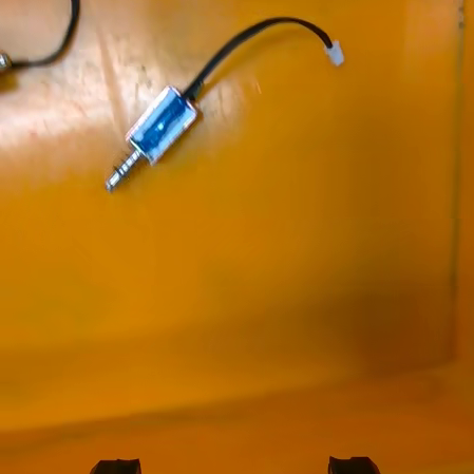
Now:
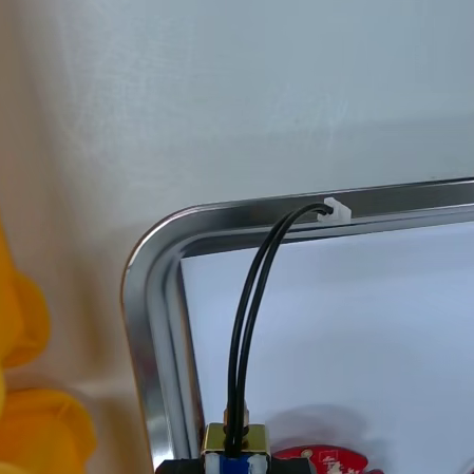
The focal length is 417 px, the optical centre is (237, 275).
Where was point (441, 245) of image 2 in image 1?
out of view
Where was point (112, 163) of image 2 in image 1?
out of view
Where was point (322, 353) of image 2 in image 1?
out of view
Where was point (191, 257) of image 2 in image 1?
out of view
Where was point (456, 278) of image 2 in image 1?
out of view
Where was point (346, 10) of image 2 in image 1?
out of view
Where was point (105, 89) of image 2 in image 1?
out of view
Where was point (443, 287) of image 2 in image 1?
out of view
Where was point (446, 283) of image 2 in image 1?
out of view
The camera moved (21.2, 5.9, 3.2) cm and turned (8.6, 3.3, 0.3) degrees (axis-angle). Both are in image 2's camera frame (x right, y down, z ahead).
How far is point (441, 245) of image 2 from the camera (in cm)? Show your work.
In image 1: out of view, so can't triangulate
Depth by eye ≈ 20.9 cm
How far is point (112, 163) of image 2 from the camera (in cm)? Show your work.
In image 1: out of view, so can't triangulate
Depth by eye ≈ 18.8 cm
